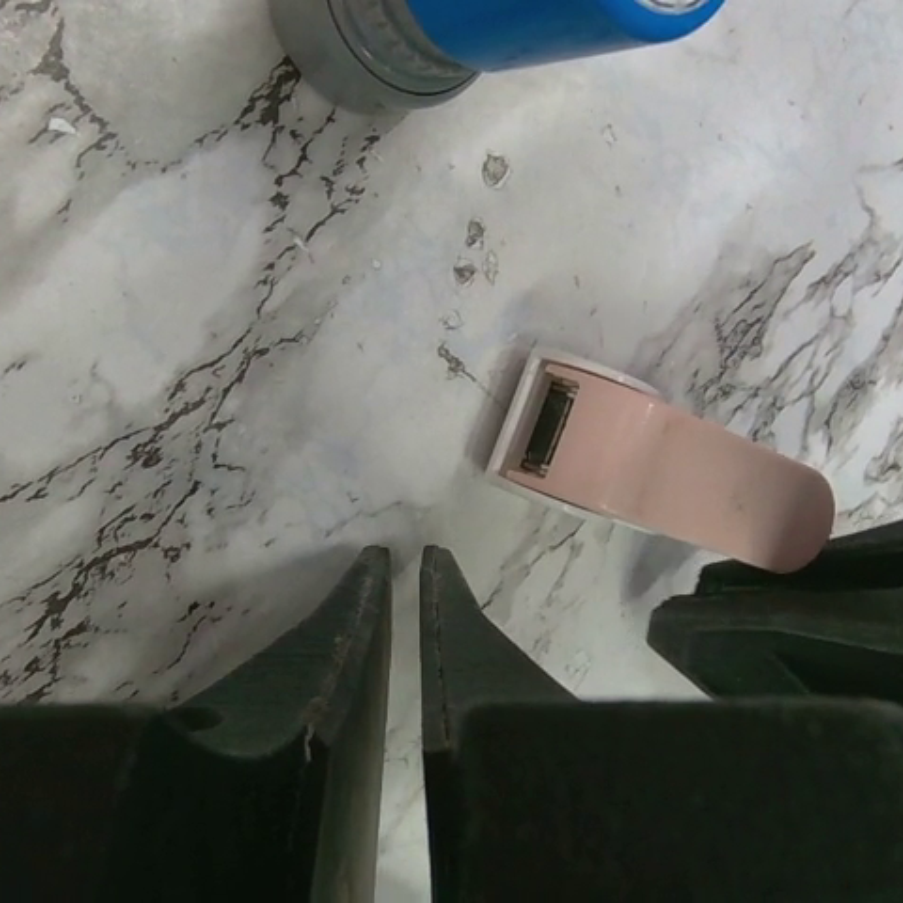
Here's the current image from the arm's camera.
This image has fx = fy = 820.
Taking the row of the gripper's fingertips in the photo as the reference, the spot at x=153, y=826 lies below it.
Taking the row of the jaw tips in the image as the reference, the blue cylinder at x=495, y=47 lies above it.
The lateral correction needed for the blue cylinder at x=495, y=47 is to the right.
